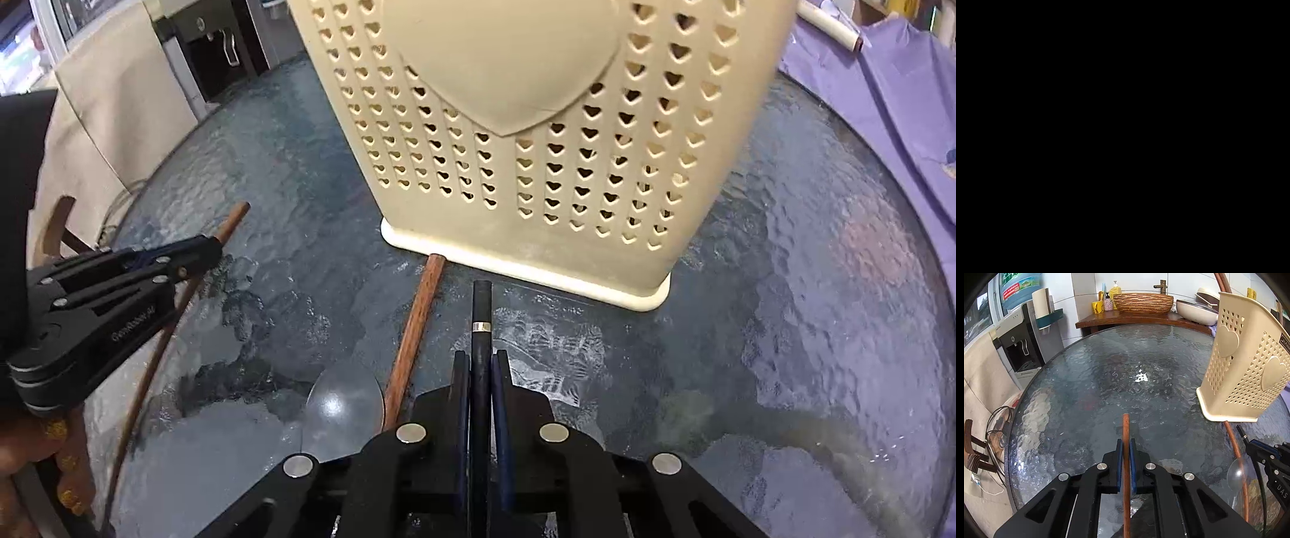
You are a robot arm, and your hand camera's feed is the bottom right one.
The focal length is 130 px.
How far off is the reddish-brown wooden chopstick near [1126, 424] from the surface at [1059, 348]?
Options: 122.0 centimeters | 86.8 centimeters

86.8 centimeters

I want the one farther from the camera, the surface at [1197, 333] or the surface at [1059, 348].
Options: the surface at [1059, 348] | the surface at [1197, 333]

the surface at [1059, 348]

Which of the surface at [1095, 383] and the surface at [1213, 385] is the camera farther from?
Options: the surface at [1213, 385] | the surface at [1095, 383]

the surface at [1095, 383]

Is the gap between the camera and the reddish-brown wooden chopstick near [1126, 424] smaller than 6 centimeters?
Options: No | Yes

No

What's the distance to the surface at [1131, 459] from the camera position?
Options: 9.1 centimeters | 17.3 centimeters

9.1 centimeters

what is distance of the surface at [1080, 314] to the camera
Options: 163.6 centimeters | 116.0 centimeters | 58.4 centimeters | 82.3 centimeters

58.4 centimeters

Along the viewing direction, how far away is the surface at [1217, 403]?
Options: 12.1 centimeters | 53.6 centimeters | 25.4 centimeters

12.1 centimeters

